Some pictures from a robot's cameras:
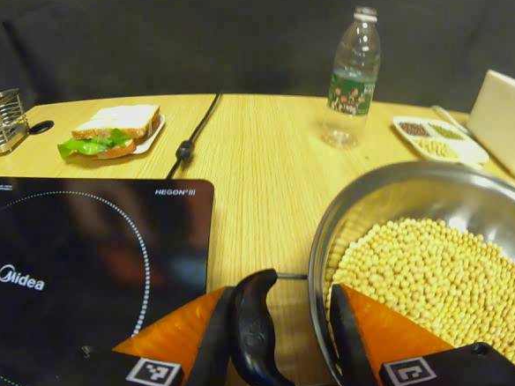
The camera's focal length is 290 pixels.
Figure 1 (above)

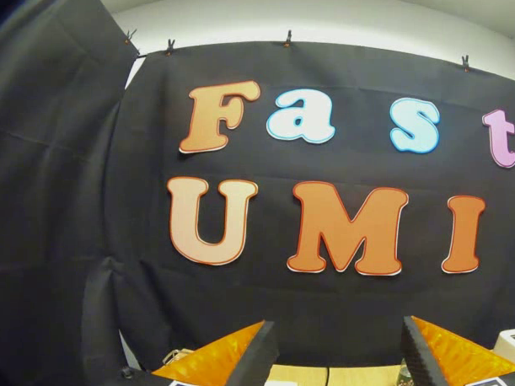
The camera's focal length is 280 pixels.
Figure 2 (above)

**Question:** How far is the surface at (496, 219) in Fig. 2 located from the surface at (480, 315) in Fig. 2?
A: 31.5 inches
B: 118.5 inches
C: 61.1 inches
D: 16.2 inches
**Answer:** D: 16.2 inches

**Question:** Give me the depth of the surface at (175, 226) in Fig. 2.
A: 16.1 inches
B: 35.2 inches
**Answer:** B: 35.2 inches

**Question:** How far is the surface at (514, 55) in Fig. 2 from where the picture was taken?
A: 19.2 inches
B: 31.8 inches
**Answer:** B: 31.8 inches

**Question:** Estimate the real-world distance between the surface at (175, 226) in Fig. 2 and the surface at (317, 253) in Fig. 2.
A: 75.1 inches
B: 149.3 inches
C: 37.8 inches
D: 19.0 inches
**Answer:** D: 19.0 inches

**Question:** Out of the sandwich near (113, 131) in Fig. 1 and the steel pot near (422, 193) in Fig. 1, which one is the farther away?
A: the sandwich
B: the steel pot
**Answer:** A: the sandwich

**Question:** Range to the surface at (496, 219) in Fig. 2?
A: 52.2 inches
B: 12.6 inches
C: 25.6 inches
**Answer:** C: 25.6 inches

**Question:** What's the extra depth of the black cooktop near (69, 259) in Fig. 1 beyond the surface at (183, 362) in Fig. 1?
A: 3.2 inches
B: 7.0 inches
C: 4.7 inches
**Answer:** A: 3.2 inches

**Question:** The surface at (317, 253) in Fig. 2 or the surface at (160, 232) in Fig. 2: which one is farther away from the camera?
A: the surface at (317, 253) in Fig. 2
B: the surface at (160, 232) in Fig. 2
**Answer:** B: the surface at (160, 232) in Fig. 2

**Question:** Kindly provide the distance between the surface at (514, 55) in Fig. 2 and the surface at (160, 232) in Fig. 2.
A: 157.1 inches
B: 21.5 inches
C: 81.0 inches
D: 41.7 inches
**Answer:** C: 81.0 inches

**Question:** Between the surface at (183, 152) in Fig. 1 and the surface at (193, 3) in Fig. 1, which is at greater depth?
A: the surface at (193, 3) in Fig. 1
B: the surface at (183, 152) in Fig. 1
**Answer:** A: the surface at (193, 3) in Fig. 1

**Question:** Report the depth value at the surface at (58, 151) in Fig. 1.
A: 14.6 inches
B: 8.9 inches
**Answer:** A: 14.6 inches

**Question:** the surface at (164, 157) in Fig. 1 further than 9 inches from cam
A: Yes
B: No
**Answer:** A: Yes

